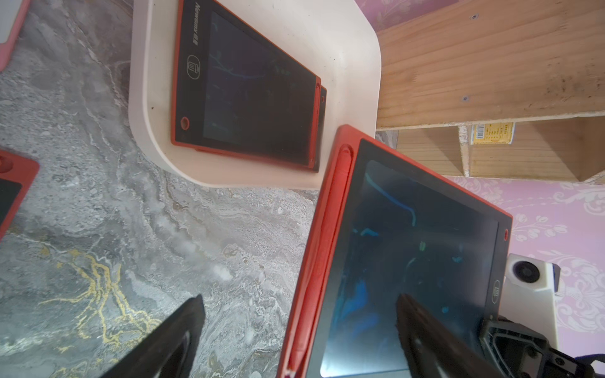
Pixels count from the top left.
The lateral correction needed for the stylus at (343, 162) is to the right.
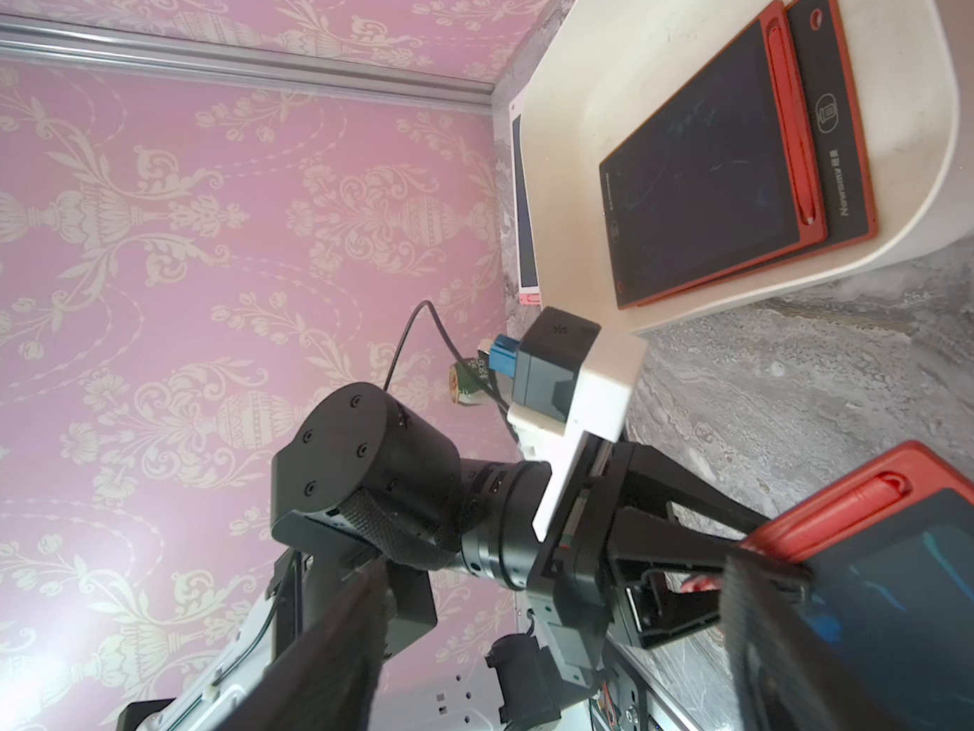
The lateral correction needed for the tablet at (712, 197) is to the right.
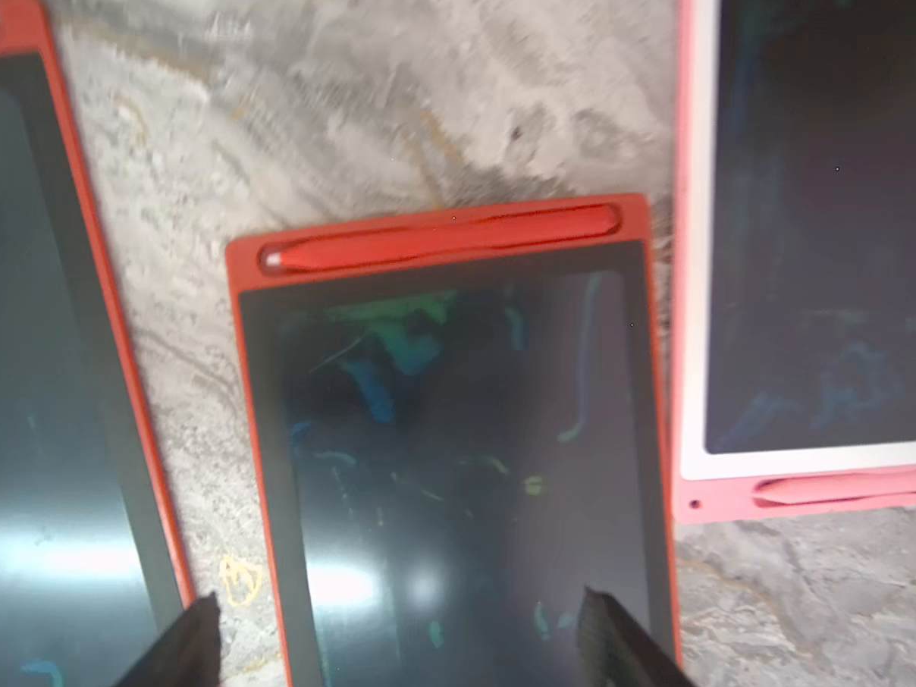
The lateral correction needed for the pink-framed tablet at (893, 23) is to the right.
